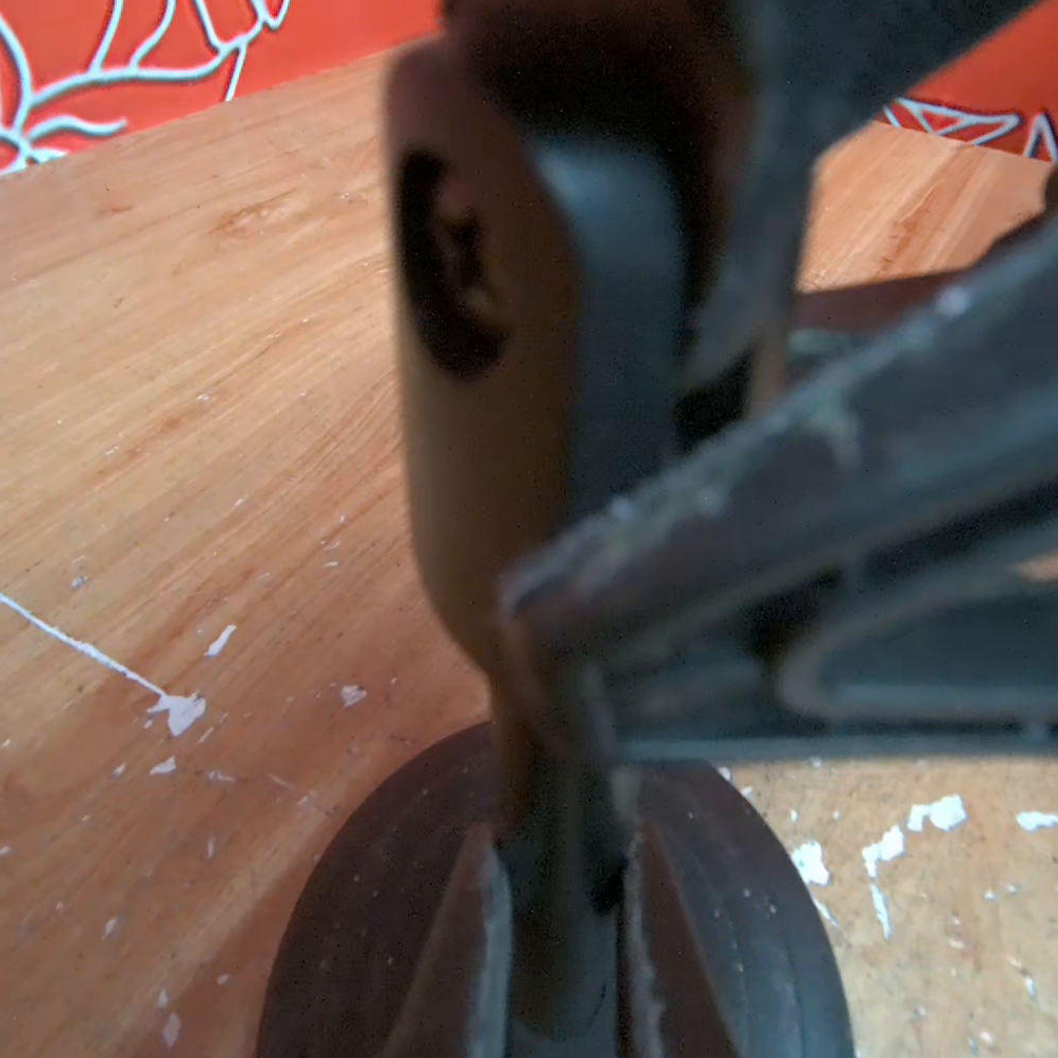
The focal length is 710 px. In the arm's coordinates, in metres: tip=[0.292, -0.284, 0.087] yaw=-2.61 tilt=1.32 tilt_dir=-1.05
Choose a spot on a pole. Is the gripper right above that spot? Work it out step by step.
Pole: pixel (564, 942)
Going straight down, the gripper lands at: (560, 1019)
Gap right in the image: about -0.001 m
Gap up in the image: about -0.013 m, after correcting for the viewing angle (in raw pixels, the point is above the landing spot)
Image right, in the arm's axes = (cos(yaw), sin(yaw)) = (cos(-2.61), sin(-2.61)) = (-0.862, -0.507)
Image up, in the arm's axes = (-sin(yaw), cos(yaw)) = (0.507, -0.862)
Move = gap right * image right + gap up * image up = -0.001 * (-0.862, -0.507) + (-0.013) * (0.507, -0.862) = (-0.006, 0.012) m
Goal = tip + move = (0.292, -0.284) + (-0.006, 0.012) = (0.286, -0.272) m
Distance to move = sqrt((-0.006)^2 + 0.012^2) = 0.013 m
Lined up (within 0.02 m)? 0.013 < 0.02, so yes
